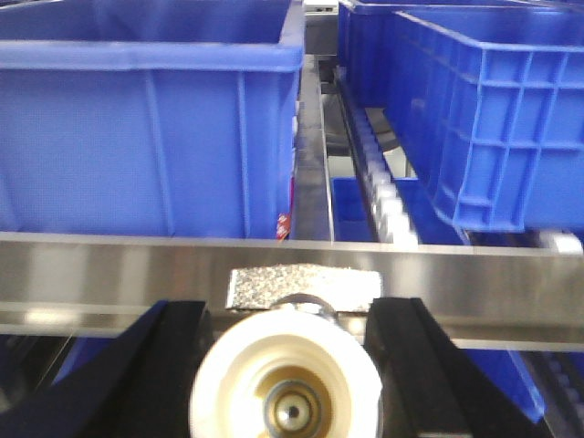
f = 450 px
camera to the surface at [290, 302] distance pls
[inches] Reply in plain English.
Along the camera's viewing axis, the surface at [290, 302] is 5.9in out.
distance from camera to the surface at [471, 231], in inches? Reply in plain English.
Along the camera's viewing axis, the surface at [471, 231] is 15.8in out.
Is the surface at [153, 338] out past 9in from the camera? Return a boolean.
False
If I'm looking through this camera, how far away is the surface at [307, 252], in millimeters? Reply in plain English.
Relative to the camera, the surface at [307, 252] sits at a depth of 340mm.
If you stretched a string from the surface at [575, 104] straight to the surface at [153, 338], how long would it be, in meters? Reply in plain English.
The surface at [575, 104] and the surface at [153, 338] are 0.370m apart.
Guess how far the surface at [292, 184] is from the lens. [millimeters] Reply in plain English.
From the lens, the surface at [292, 184] is about 437mm away.
